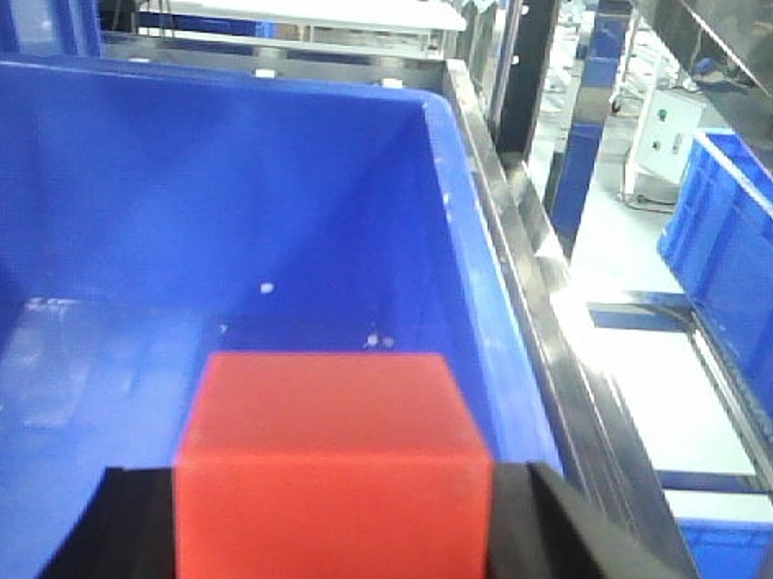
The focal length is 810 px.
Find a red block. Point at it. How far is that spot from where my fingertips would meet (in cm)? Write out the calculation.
Where the fingertips would meet: at (322, 505), depth ≈ 12.0 cm
Red block: at (327, 509), depth ≈ 8.4 cm
Forward = object depth - fingertip depth = 8.4 - 12.0 = -3.6 cm
Right of the fingertips ≈ 0.0 cm
Down from the fingertips ≈ -0.9 cm
Distance = sqrt(forward^2 + right^2 + down^2) = sqrt((-3.6)^2 + 0.0^2 + (-0.9)^2) = 3.7 cm
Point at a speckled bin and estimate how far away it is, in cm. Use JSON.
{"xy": [13, 230], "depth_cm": 53.4}
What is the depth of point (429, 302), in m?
0.404
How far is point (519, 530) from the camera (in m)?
0.096
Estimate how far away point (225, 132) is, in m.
0.495
